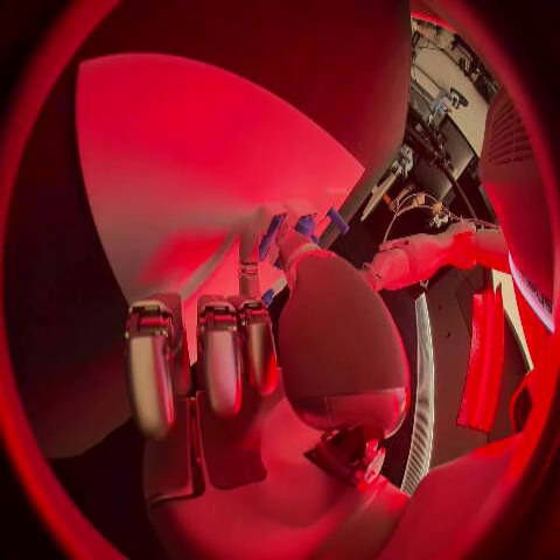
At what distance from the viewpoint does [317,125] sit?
9.8cm

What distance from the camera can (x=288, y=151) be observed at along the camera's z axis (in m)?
0.101

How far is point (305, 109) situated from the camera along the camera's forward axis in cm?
8.0

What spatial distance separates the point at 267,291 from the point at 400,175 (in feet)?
5.257

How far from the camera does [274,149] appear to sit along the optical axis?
9.2 cm

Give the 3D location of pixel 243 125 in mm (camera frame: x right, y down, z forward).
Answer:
(-17, -64, 65)

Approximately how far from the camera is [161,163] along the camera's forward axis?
0.162 feet

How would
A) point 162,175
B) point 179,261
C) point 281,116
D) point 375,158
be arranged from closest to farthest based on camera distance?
point 162,175 < point 281,116 < point 179,261 < point 375,158

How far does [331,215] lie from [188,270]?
0.754ft

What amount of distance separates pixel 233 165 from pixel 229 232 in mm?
48

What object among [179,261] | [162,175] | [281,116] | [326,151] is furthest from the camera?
[326,151]

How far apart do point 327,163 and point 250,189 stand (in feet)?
0.336

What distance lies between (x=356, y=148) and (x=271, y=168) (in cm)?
16.0

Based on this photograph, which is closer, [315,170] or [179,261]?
[179,261]

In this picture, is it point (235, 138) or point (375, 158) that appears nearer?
point (235, 138)

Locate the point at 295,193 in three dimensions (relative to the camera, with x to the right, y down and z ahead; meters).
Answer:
(0.021, -0.071, 0.150)

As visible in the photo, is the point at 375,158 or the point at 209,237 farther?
the point at 375,158

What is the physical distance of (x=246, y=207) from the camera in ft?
0.375

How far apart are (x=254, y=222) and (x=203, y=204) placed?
5.8cm

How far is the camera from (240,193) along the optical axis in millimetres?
99

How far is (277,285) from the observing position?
400 millimetres

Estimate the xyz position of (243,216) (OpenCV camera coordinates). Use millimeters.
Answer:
(-26, -40, 118)

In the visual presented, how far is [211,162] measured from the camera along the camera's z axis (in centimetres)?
6.8
